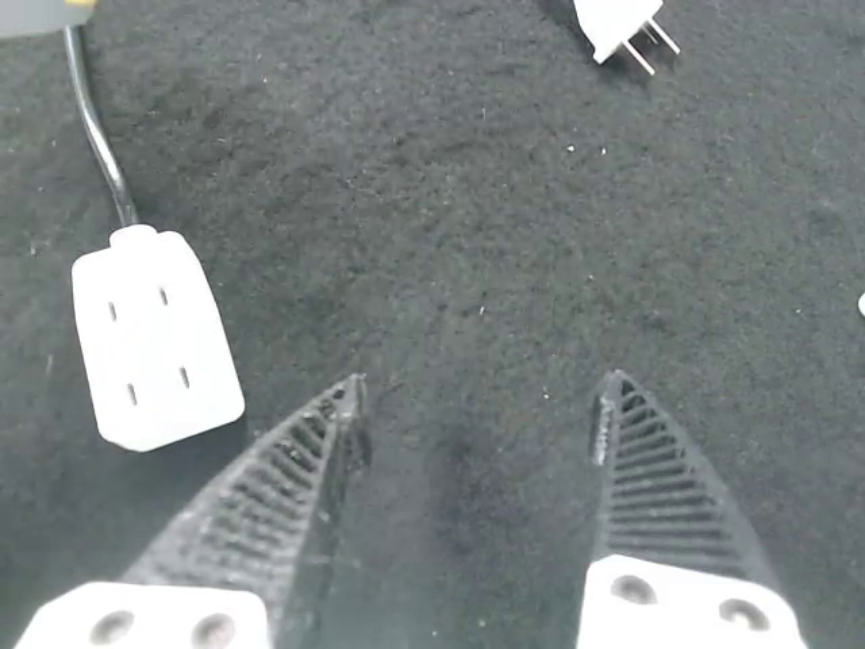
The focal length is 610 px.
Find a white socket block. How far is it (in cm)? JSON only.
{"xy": [157, 338], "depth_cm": 14.1}
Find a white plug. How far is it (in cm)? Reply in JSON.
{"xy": [618, 27], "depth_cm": 19.1}
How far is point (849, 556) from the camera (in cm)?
15.8
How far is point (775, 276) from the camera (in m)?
0.180
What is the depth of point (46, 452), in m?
0.154
